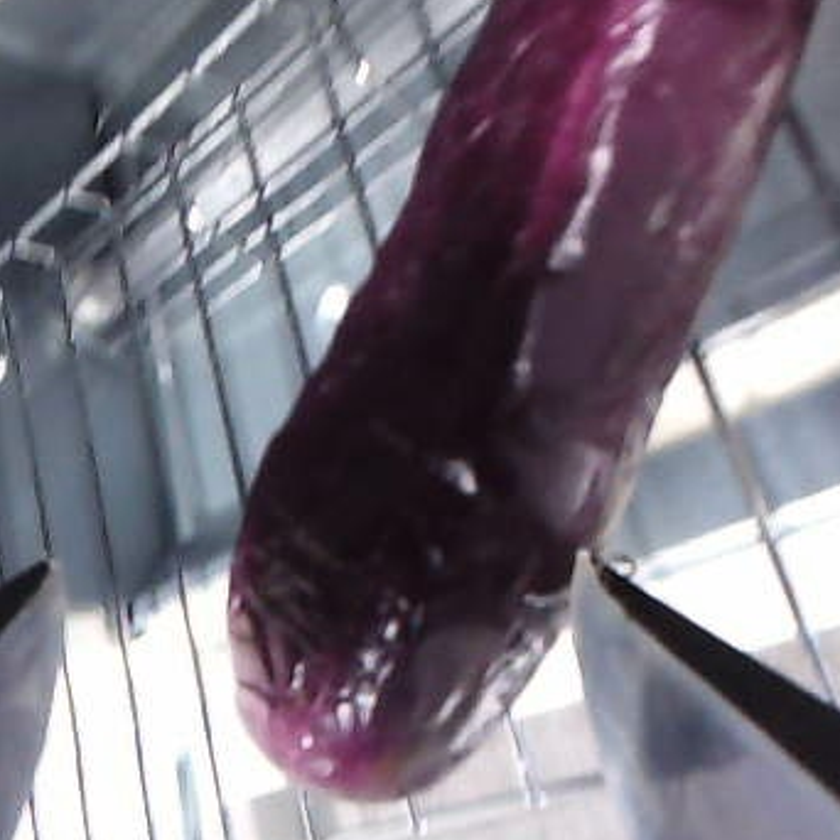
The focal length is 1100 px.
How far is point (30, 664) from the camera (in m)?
0.116
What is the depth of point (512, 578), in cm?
13.2
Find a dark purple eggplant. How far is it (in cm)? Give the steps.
Position in the image: (553, 281)
Edge pixels: (408, 195), (691, 331)
Size in pixels = √((691 - 408)² + (331 - 195)²) = 314 px
Physical size ≈ 4.0 cm
Distance from the camera = focal length × physical size / size in pixels = 1100 × 4.0 / 314 = 14.0 cm
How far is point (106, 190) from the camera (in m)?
0.329
